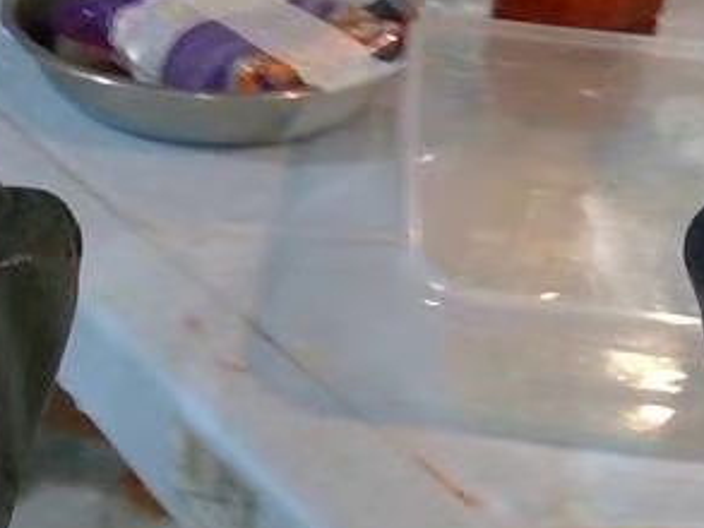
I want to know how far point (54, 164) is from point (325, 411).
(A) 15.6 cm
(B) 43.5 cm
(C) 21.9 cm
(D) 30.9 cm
(A) 15.6 cm
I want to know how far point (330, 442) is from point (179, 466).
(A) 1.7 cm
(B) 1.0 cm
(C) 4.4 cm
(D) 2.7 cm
(C) 4.4 cm
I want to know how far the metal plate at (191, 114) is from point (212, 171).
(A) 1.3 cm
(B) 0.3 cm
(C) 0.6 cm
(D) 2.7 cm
(D) 2.7 cm
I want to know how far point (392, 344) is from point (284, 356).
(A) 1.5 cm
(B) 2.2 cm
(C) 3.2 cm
(C) 3.2 cm
